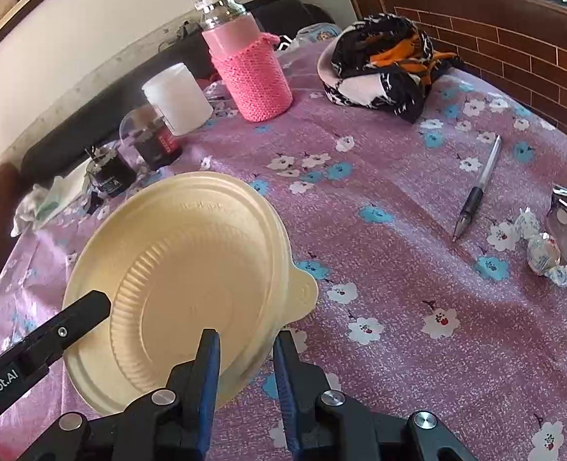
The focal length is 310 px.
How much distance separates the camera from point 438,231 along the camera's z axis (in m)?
0.19

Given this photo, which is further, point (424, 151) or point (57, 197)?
point (57, 197)

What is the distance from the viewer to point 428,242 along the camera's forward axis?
187 millimetres

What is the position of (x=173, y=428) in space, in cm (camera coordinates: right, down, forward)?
(-2.7, 5.0, 6.3)

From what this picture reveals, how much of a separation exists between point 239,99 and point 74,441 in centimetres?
40.7

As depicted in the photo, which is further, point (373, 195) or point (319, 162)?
point (319, 162)

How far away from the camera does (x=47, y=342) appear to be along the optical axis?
0.358ft

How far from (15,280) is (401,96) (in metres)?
0.65

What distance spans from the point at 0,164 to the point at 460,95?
2.27m

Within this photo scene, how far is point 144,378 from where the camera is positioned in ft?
0.48

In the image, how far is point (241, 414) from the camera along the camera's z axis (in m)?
0.15

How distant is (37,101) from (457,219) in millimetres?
1987

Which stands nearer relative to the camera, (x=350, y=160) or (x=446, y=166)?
(x=446, y=166)

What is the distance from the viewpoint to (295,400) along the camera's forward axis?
77 mm

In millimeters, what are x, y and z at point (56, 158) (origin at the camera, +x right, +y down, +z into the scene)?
(-1198, -427, 1296)

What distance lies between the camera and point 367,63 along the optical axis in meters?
0.32

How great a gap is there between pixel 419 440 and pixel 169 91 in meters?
0.50

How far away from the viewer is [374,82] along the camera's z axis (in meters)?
0.29

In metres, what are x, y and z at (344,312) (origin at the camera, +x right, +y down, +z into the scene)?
(0.037, 0.048, 0.174)

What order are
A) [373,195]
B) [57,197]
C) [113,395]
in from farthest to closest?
[57,197] → [373,195] → [113,395]

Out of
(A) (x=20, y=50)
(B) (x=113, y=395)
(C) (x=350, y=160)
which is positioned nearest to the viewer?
(B) (x=113, y=395)

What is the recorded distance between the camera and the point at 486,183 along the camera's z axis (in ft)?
0.65

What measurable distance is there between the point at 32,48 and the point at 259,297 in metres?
1.93
